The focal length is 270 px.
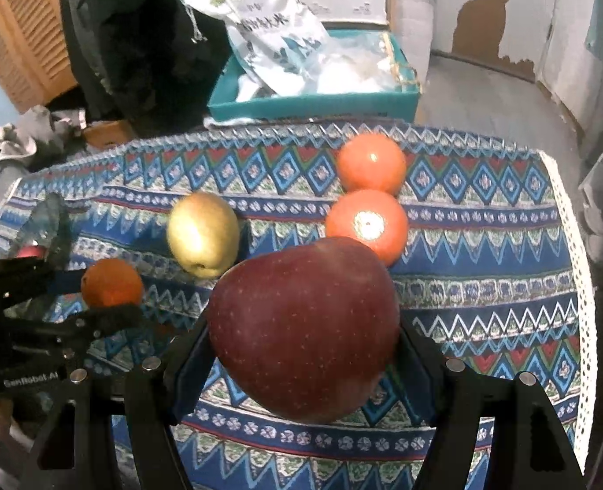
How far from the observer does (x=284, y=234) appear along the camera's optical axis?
261 millimetres

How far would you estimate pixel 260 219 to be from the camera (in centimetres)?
27.1

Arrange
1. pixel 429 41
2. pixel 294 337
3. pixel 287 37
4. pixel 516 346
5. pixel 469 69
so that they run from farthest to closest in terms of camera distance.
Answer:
pixel 469 69, pixel 429 41, pixel 287 37, pixel 516 346, pixel 294 337

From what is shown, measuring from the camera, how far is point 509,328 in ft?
0.58

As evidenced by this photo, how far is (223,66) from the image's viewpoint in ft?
1.59

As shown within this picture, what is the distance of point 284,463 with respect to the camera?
15.4 cm

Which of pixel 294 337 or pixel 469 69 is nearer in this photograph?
pixel 294 337

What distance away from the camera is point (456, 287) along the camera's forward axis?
21.1 cm

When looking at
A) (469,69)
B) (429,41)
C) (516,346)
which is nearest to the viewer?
(516,346)

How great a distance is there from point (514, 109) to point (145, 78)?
138.8cm

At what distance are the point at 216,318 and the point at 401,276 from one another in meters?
0.18

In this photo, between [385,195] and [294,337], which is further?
[385,195]

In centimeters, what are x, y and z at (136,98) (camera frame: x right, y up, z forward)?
(-37.9, 33.3, 47.2)

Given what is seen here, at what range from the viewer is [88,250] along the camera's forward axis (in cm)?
25.7

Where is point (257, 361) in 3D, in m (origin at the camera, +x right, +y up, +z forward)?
(-0.013, -0.034, 0.073)

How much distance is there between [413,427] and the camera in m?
0.16

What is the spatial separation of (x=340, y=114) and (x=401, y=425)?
415 mm

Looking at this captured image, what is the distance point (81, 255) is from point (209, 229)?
0.21 metres

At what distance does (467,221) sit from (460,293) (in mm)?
75

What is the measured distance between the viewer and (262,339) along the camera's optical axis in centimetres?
7.3

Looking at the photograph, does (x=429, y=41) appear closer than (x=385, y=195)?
No

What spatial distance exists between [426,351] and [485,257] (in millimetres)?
195

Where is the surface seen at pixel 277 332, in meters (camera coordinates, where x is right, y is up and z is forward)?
(-0.007, -0.024, 0.072)
